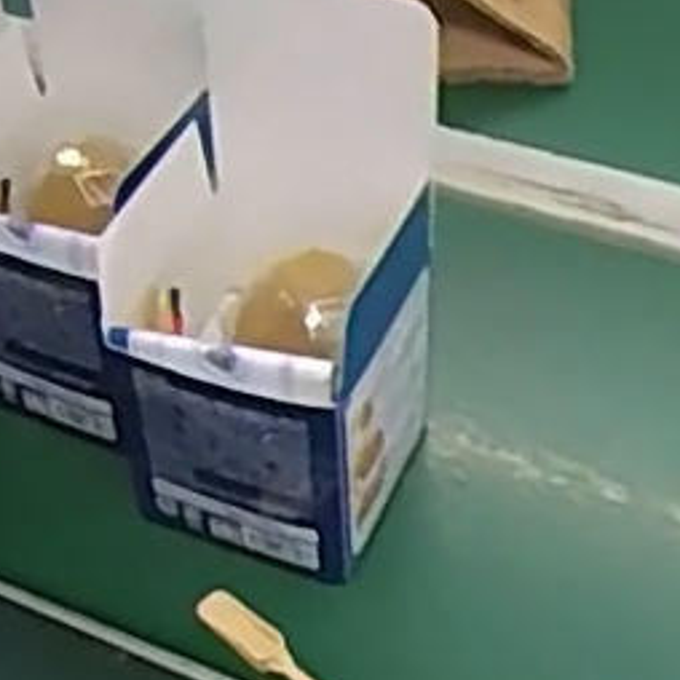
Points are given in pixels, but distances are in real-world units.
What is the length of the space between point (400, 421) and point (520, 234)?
415mm

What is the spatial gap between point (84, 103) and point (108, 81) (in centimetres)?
1.7

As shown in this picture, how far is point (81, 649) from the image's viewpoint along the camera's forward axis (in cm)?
50.5

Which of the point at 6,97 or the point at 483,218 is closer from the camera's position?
the point at 6,97

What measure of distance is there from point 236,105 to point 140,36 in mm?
41

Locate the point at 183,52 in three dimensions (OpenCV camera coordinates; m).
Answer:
(-0.055, -0.100, 0.523)

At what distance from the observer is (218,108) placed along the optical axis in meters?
0.54

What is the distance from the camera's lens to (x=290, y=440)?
1.591 feet

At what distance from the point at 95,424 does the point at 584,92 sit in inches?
19.03

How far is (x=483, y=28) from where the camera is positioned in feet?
2.30

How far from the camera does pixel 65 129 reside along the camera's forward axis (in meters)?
0.56

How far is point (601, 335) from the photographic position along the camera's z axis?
999 mm

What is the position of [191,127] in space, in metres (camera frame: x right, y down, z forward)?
(-0.050, -0.071, 0.505)

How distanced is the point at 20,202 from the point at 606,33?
0.48 metres

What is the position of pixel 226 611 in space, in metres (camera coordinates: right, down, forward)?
(-0.039, 0.091, 0.517)

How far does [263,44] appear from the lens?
0.50 meters

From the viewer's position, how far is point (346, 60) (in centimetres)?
48.3

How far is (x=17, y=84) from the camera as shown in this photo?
1.805 ft

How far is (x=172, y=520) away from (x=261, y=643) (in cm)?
5.9
